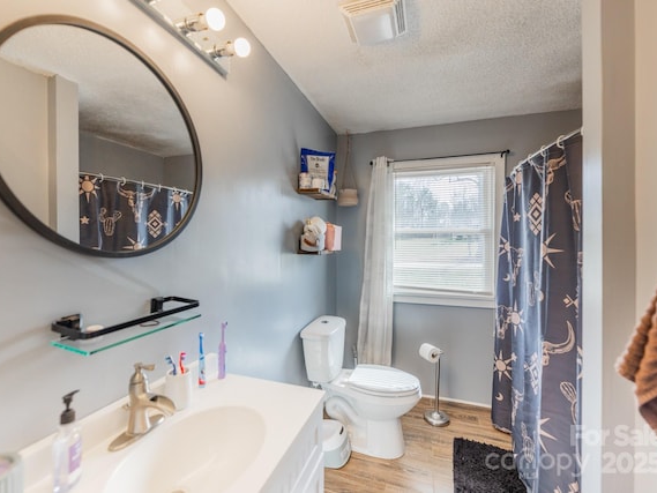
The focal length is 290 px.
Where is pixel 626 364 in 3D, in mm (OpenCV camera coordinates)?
(523, 208, 524)

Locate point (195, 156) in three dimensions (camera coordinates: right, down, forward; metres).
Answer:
(-0.49, -0.33, 1.03)

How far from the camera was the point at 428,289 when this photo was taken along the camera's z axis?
2445mm

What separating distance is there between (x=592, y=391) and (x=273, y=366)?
1.33 m

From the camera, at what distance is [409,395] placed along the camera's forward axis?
1.75 metres

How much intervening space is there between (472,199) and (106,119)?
2375mm

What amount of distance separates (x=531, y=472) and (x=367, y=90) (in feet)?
7.70

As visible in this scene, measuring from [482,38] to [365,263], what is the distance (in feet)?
5.40

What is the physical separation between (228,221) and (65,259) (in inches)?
23.7

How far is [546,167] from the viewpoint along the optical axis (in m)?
1.33

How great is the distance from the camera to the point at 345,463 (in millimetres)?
1729

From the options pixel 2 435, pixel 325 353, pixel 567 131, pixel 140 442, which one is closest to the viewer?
pixel 2 435

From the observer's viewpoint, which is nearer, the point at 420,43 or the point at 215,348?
the point at 215,348

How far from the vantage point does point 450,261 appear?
2417 mm

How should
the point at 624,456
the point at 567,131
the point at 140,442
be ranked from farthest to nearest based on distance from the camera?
the point at 567,131, the point at 624,456, the point at 140,442

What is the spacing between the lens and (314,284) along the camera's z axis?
219cm

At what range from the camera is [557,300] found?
1.25m

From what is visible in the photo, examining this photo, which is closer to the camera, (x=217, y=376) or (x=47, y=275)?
(x=47, y=275)

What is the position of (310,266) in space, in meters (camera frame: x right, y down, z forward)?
(-0.14, 0.14, 2.10)

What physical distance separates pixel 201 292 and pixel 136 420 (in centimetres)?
44

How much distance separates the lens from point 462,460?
69.9 inches

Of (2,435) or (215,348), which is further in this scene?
(215,348)

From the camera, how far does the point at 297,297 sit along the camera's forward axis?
6.19 ft
